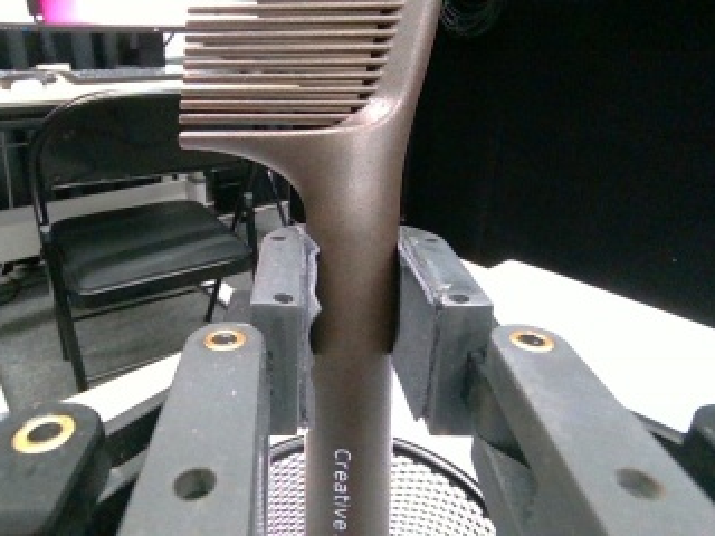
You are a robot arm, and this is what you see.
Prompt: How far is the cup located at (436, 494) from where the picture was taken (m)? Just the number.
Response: 0.15

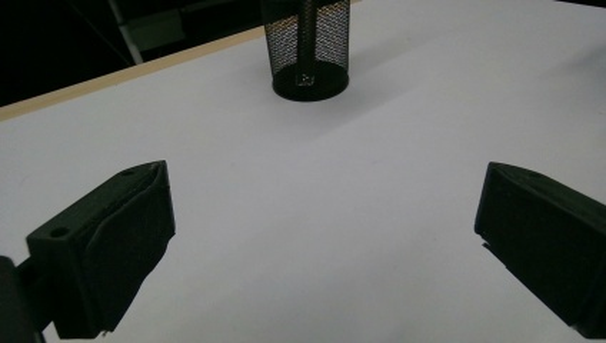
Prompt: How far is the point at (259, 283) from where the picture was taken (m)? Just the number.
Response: 0.17

